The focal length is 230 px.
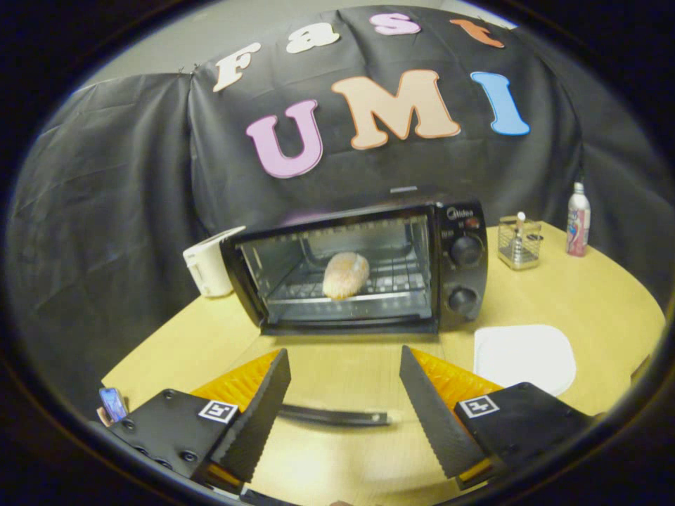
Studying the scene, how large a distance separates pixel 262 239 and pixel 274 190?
1.852ft

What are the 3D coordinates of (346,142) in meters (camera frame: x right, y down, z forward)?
(0.025, -0.395, 0.639)

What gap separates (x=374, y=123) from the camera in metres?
0.588

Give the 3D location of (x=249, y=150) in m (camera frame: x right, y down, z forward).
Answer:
(-0.331, -0.441, 0.734)

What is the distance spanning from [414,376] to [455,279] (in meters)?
0.172

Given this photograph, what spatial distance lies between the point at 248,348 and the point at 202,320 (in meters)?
0.211

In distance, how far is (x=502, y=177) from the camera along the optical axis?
55.3cm

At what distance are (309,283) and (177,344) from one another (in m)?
0.339

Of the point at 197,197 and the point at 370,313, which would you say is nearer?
the point at 370,313

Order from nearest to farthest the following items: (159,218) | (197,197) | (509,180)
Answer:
(509,180) → (159,218) → (197,197)

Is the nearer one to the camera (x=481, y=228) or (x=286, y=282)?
(x=481, y=228)

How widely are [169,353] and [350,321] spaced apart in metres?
0.395

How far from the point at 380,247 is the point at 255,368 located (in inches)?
15.25

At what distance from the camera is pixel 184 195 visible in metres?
0.789

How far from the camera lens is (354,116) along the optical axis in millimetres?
591

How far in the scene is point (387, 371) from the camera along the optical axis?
243mm

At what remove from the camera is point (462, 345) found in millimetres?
249

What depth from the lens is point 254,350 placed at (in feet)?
1.075

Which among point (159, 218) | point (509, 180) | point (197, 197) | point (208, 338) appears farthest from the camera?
point (197, 197)

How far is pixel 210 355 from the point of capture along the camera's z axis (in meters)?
0.327

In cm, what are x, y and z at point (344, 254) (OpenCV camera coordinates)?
(1.0, 0.2, 32.8)

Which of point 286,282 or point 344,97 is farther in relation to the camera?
point 344,97

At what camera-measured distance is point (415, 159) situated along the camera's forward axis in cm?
61.2
